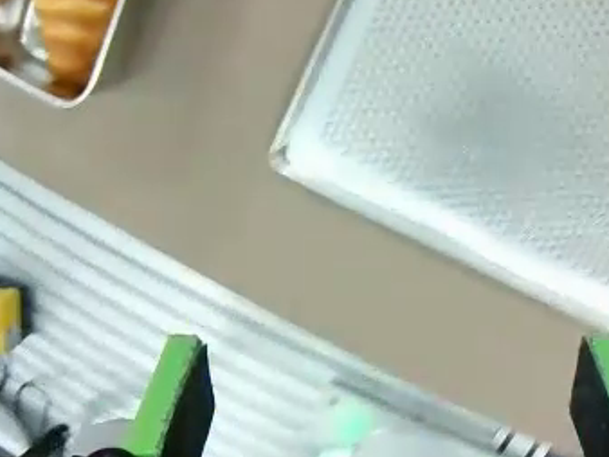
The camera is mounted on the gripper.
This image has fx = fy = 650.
Input: how much further back is the surface at (x=456, y=414) compared to the surface at (x=509, y=225)
Output: 199 millimetres
Input: Is the gap between the camera and the surface at (x=294, y=173) smaller than 200 millimetres?
Output: no
Input: At what distance from the camera does the surface at (x=370, y=384) appear?
Output: 655 millimetres
Input: Of the surface at (x=31, y=353) and the surface at (x=339, y=400), which is a longer way from the camera?
Output: the surface at (x=31, y=353)
Input: What depth would a depth sensor at the camera report for the surface at (x=548, y=265)?
Output: 437 millimetres
